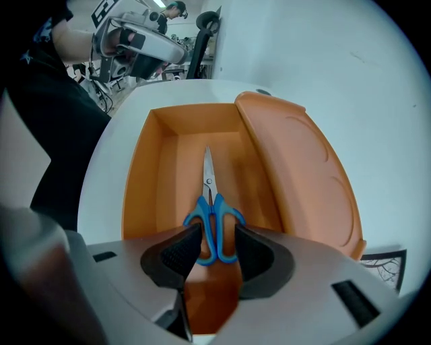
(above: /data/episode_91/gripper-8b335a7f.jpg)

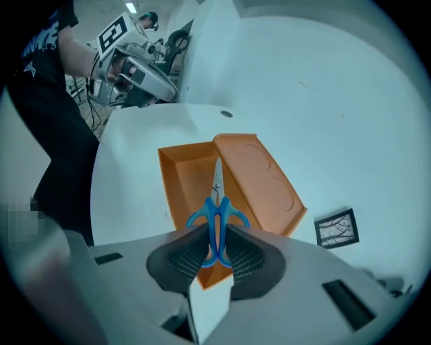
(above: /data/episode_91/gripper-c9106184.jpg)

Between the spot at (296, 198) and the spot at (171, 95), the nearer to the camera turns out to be the spot at (171, 95).
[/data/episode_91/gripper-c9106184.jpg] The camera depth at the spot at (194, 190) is 22.7 centimetres.
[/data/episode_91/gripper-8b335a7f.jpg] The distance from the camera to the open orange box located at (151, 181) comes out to 12.7 centimetres.
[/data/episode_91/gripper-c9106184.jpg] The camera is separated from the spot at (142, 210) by 17.7 centimetres.
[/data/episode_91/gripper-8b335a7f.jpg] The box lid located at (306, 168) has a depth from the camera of 10.6 centimetres.
